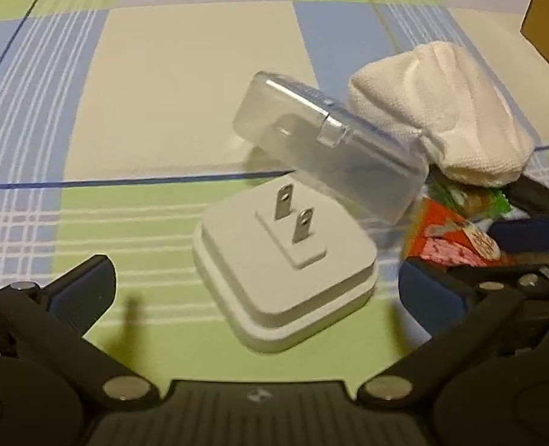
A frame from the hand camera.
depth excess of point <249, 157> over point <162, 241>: 33 mm
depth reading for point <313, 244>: 169 mm
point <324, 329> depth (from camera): 182 mm
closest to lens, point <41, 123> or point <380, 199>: point <380, 199>
